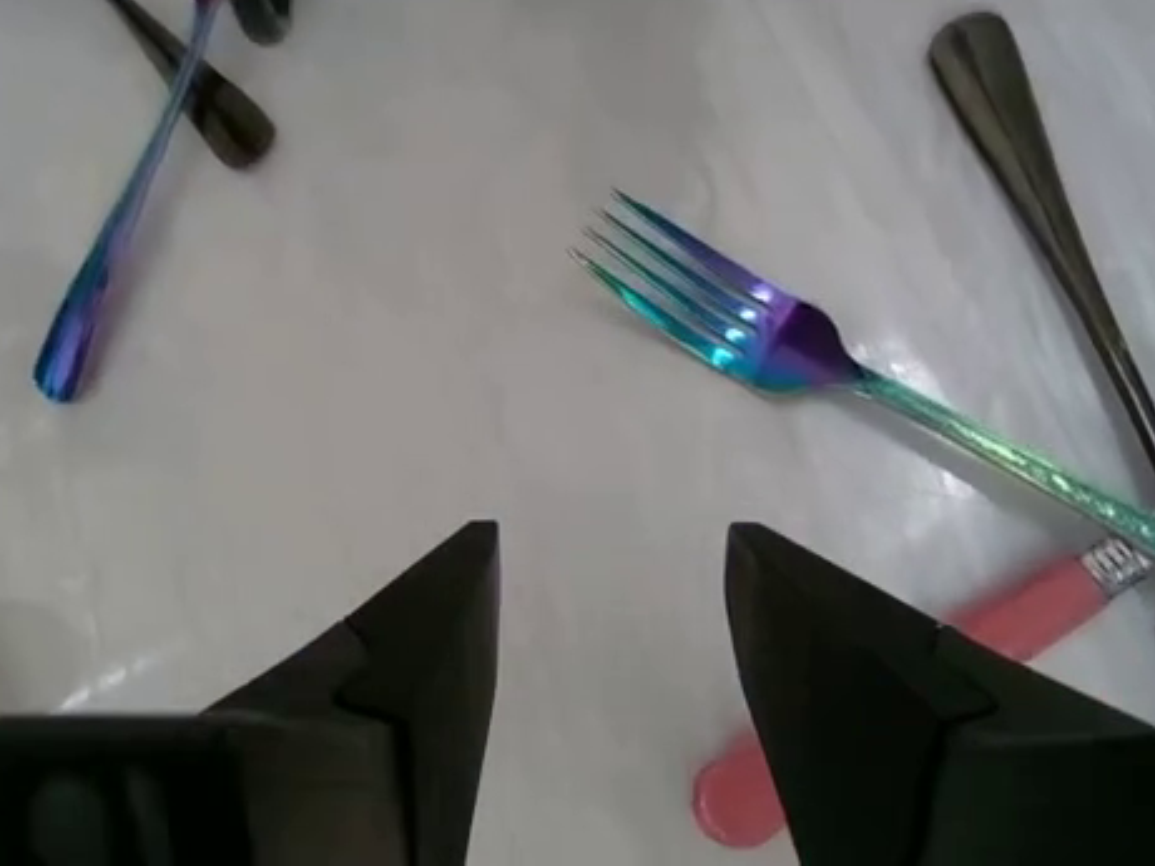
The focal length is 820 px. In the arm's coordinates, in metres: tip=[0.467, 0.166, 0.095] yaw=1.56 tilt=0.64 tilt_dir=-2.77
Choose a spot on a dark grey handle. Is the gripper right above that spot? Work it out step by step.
Dark grey handle: pixel (1045, 189)
Spot straight below the gripper: (685, 578)
Offset right in the image ≈ 0.087 m
Offset up in the image ≈ 0.089 m
Image right, in the arm's axes = (cos(yaw), sin(yaw)) = (cos(1.56), sin(1.56)) = (0.011, 1.000)
Image up, in the arm's axes = (-sin(yaw), cos(yaw)) = (-1.000, 0.011)
Move = offset right × image right + offset up × image up = 0.087 × (0.011, 1.000) + 0.089 × (-1.000, 0.011) = (-0.088, 0.088) m
New position = tip + move = (0.467, 0.166) + (-0.088, 0.088) = (0.379, 0.254) m
Distance to move = √((-0.088)² + 0.088²) = 0.124 m
Lined up (within 0.02 m)? 0.124 ≥ 0.02, so no
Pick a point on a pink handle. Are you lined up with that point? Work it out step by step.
Pink handle: pixel (995, 621)
Spot straight below the gripper: (685, 578)
Offset right in the image ≈ 0.065 m
Offset up in the image ≈ -0.009 m
Image right, in the arm's axes = (cos(yaw), sin(yaw)) = (cos(1.56), sin(1.56)) = (0.011, 1.000)
Image up, in the arm's axes = (-sin(yaw), cos(yaw)) = (-1.000, 0.011)
Move = offset right × image right + offset up × image up = 0.065 × (0.011, 1.000) + (-0.009) × (-1.000, 0.011) = (0.010, 0.065) m
New position = tip + move = (0.467, 0.166) + (0.010, 0.065) = (0.477, 0.231) m
Distance to move = √(0.010² + 0.065²) = 0.066 m
Lined up (within 0.02 m)? 0.066 ≥ 0.02, so no
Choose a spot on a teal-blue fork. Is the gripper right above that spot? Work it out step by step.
Teal-blue fork: pixel (807, 350)
Spot straight below the gripper: (685, 578)
Offset right in the image ≈ 0.030 m
Offset up in the image ≈ 0.051 m
Image right, in the arm's axes = (cos(yaw), sin(yaw)) = (cos(1.56), sin(1.56)) = (0.011, 1.000)
Image up, in the arm's axes = (-sin(yaw), cos(yaw)) = (-1.000, 0.011)
Move = offset right × image right + offset up × image up = 0.030 × (0.011, 1.000) + 0.051 × (-1.000, 0.011) = (-0.051, 0.031) m
New position = tip + move = (0.467, 0.166) + (-0.051, 0.031) = (0.416, 0.197) m
Distance to move = √((-0.051)² + 0.031²) = 0.060 m
Lined up (within 0.02 m)? 0.060 ≥ 0.02, so no
